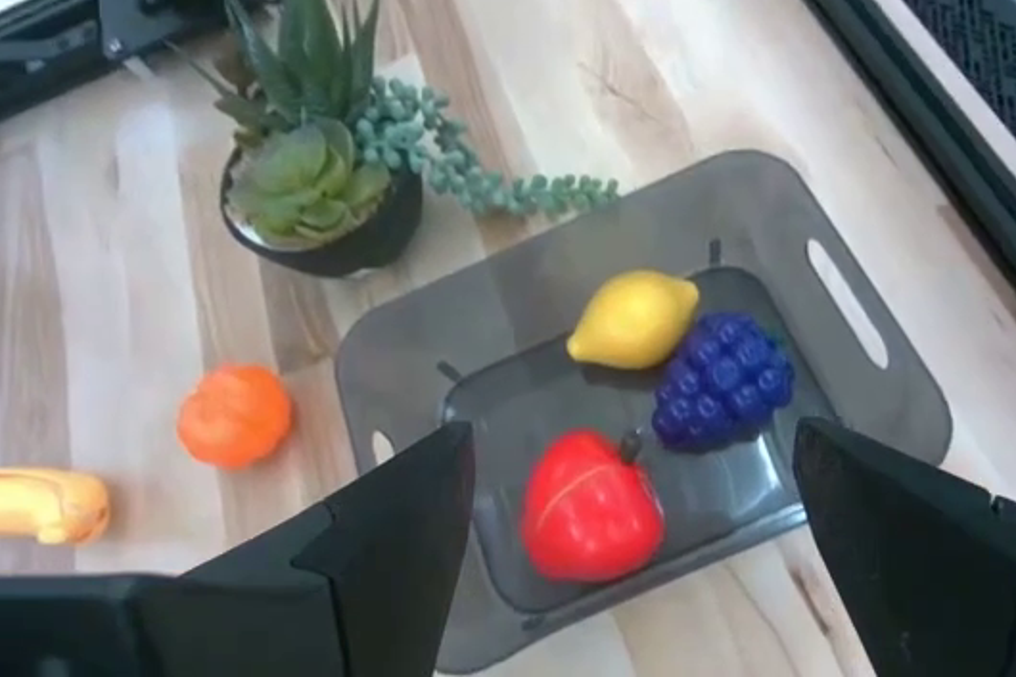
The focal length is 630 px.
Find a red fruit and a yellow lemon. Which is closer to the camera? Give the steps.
Red fruit: at (595, 522), depth: about 23.4 cm
Yellow lemon: at (633, 325), depth: about 27.0 cm
Comparison: 23.4 < 27.0
Closer to the camera: red fruit
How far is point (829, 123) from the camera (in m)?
0.34
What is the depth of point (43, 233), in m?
0.41
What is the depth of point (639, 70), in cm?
36.9
